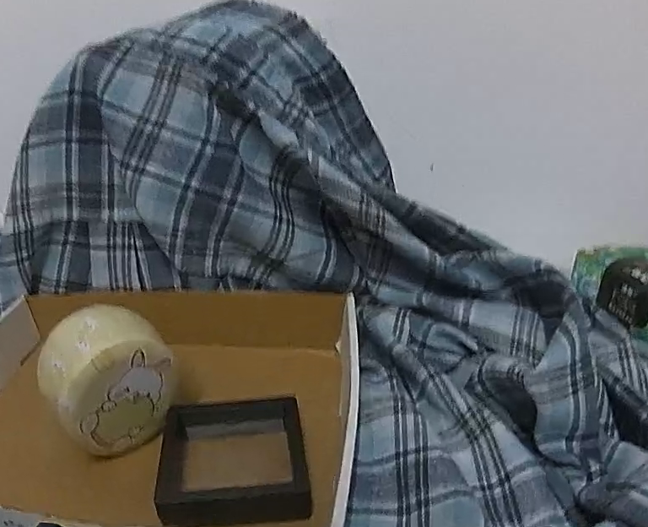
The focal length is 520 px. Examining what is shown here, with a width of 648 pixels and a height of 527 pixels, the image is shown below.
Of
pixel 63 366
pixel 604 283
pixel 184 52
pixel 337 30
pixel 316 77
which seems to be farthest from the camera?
pixel 337 30

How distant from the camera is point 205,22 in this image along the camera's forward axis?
0.305 m

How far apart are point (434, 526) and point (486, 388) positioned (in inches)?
3.74

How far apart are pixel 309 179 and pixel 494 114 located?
218 millimetres

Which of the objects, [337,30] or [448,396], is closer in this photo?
[448,396]

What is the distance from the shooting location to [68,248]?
1.091ft

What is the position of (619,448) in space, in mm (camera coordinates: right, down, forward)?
(157, 87, 228)

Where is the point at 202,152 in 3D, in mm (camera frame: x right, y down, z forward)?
(-73, -70, 309)

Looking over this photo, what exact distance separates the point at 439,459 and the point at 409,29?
1.140ft

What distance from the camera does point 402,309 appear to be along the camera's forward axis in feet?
1.072

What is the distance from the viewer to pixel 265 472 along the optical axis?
0.238m

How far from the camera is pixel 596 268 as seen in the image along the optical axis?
1.279 ft

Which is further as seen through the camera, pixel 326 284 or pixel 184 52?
pixel 326 284

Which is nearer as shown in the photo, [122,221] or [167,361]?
[167,361]

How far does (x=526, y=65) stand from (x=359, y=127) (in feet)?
0.589

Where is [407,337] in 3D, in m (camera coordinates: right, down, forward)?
(0.052, 0.045, 0.317)

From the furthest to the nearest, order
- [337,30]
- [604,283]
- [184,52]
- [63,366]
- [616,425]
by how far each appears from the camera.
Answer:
[337,30], [604,283], [184,52], [616,425], [63,366]

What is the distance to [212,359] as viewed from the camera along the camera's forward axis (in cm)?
32.8

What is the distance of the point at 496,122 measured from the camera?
0.438 meters

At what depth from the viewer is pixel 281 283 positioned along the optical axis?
34.7 cm

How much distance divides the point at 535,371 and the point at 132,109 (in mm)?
274

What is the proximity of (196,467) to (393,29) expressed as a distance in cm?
37.3

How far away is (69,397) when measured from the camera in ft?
0.725
